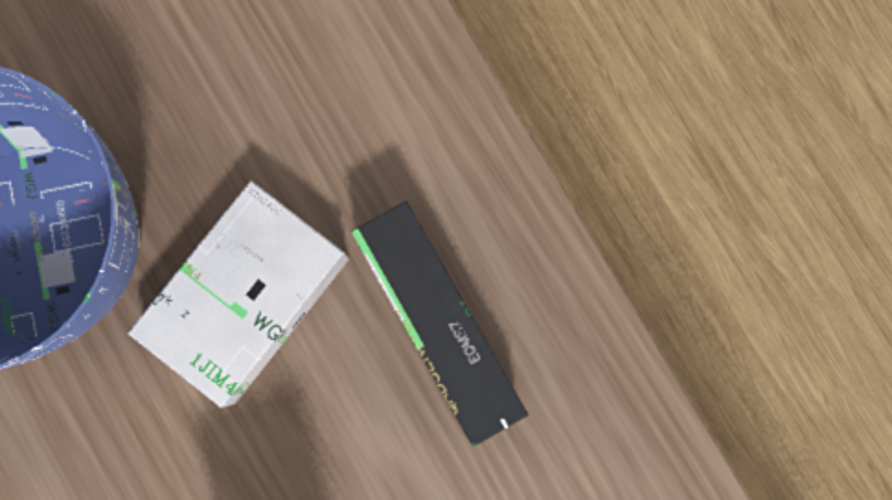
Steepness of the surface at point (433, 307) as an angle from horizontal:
0°
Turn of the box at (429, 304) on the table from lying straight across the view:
60°
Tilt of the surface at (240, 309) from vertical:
90°
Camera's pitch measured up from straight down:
8°
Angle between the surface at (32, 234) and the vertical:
90°
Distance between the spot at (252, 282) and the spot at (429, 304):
7 cm
